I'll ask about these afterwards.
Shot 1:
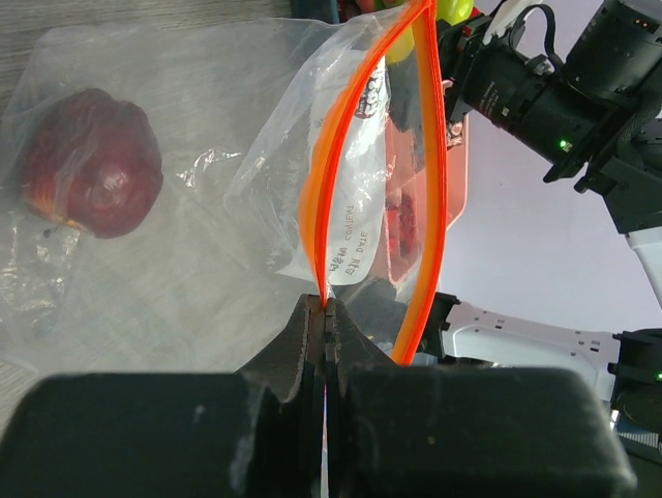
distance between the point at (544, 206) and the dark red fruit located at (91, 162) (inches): 27.6
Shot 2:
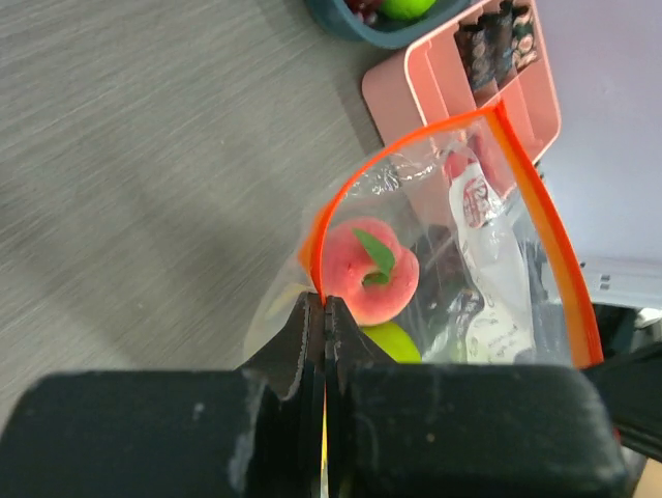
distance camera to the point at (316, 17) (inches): 17.3
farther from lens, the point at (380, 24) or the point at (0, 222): point at (380, 24)
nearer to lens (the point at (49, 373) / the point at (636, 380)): point at (636, 380)
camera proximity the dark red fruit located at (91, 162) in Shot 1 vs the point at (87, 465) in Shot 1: point at (87, 465) in Shot 1
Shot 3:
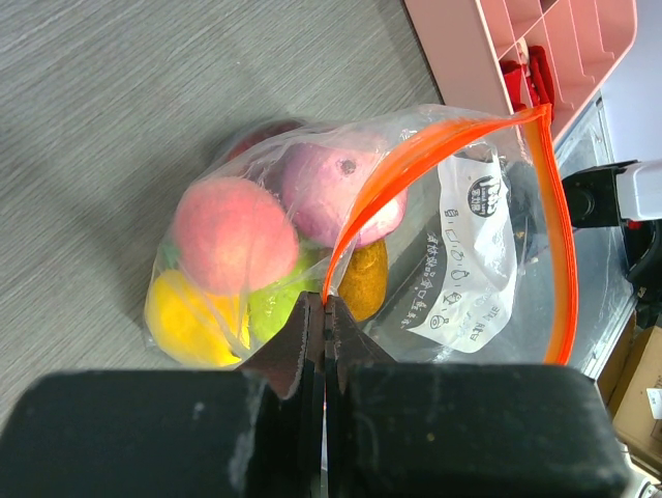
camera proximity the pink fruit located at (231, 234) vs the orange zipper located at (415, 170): orange zipper
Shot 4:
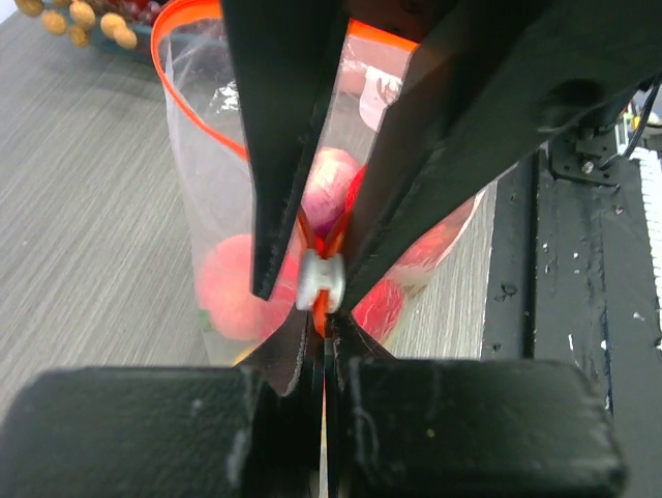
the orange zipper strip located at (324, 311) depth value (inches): 4.4
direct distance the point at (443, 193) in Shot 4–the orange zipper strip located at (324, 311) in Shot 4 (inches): 1.9
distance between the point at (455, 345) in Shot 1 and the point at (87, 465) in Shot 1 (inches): 21.6
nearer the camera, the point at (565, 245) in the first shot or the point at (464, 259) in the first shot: point at (565, 245) in the first shot
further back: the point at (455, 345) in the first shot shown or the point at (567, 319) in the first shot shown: point at (567, 319) in the first shot shown
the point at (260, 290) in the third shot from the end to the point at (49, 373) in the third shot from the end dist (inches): 7.6
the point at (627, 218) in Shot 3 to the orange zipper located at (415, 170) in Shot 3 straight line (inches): 16.0
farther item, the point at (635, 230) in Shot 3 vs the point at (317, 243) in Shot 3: point at (635, 230) in Shot 3
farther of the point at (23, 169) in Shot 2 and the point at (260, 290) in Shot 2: point at (260, 290) in Shot 2
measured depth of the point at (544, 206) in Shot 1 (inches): 28.3
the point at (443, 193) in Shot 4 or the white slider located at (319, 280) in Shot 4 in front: point at (443, 193) in Shot 4
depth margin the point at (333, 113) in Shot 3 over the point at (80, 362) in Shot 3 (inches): 3.6
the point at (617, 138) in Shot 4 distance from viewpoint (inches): 17.8
